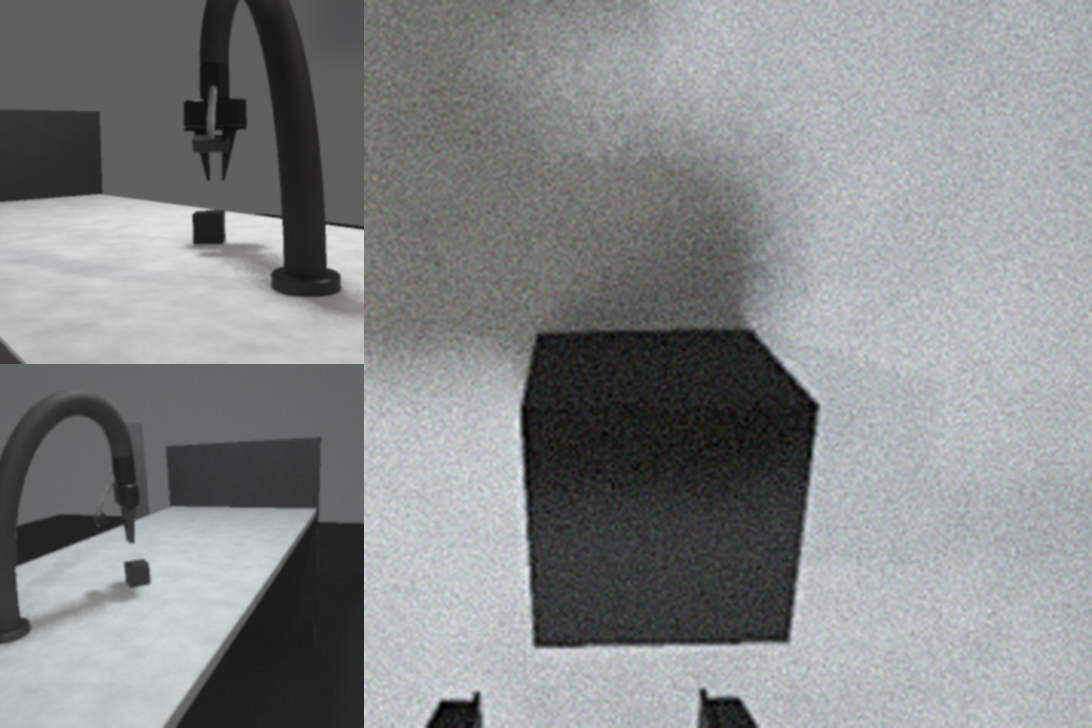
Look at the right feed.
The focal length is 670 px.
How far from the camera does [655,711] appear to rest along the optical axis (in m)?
0.230

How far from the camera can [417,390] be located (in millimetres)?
177

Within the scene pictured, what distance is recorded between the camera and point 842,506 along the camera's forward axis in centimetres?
21.7

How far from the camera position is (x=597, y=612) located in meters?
0.143

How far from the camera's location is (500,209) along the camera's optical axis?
168 millimetres

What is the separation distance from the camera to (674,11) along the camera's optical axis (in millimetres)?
165

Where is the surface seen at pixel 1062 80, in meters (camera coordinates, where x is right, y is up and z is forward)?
(0.077, 0.067, 0.190)

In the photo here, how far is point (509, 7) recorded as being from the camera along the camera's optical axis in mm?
156

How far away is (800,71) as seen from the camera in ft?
0.575

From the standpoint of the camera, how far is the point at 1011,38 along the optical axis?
0.604 feet
